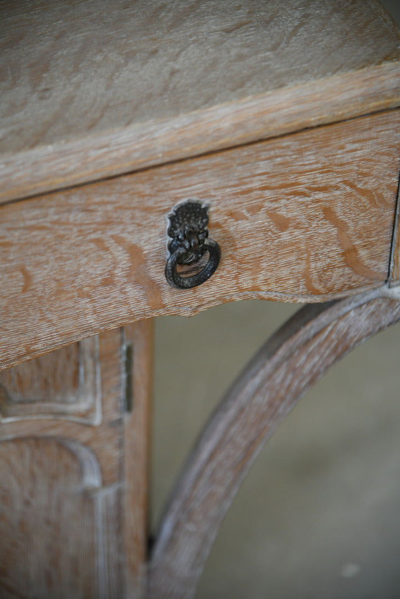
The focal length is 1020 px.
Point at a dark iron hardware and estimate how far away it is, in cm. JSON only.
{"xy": [190, 244], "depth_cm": 69.0}
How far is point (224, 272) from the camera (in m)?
0.73
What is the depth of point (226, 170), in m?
0.68
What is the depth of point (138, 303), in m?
0.72
